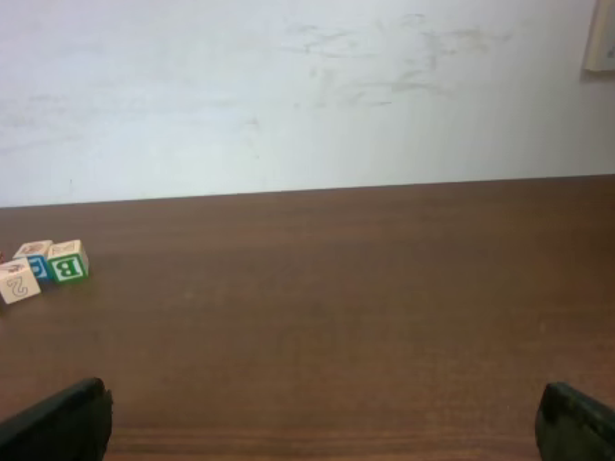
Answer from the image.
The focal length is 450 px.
Straight-line range from the fingertips to the green-lettered block: 437 mm.
